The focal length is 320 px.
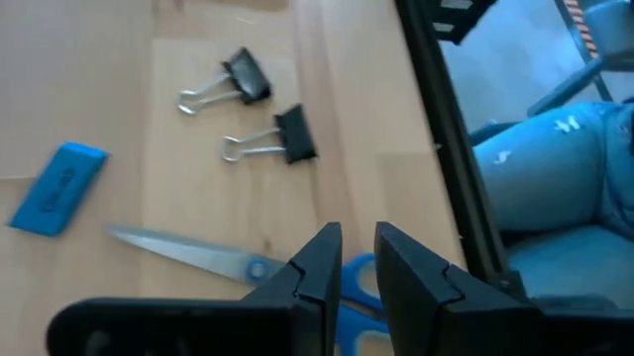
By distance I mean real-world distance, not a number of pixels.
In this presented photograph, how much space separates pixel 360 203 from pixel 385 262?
12.0cm

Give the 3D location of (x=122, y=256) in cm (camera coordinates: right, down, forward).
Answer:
(-9.9, 3.8, 15.9)

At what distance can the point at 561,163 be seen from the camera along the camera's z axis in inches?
20.05

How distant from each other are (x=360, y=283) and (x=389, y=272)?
108mm

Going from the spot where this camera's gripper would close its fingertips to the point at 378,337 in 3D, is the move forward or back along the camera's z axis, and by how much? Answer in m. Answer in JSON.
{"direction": "forward", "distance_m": 0.064}

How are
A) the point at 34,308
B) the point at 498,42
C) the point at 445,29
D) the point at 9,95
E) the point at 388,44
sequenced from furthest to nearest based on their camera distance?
the point at 498,42, the point at 445,29, the point at 388,44, the point at 9,95, the point at 34,308

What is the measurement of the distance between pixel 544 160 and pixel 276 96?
0.50 m

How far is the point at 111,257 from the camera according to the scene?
158mm

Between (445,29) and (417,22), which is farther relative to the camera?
(445,29)

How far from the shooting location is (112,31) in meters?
0.20

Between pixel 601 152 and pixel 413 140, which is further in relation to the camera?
pixel 601 152

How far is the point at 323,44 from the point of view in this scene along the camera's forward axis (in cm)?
23.9

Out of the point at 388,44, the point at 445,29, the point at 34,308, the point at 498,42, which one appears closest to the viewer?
the point at 34,308

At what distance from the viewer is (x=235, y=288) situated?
0.547 feet

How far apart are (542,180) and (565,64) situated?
1356 mm

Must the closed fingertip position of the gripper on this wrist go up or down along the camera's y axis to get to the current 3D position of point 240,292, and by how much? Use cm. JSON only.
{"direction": "down", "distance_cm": 3.9}

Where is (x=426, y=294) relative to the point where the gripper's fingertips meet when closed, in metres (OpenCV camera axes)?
(0.010, 0.002, -0.049)

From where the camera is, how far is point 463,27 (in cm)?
48.9

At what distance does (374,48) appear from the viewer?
0.25m

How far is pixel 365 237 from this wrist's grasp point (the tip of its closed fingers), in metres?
0.09

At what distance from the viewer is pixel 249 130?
0.657 feet

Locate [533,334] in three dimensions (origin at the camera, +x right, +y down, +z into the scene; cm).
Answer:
(2.3, 1.7, 3.5)

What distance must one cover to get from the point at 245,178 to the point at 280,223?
0.112ft

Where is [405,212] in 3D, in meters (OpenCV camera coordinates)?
(0.055, 0.020, 0.206)

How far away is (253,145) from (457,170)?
14.1 centimetres

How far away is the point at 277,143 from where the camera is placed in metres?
0.20

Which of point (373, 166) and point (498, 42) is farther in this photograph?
point (498, 42)
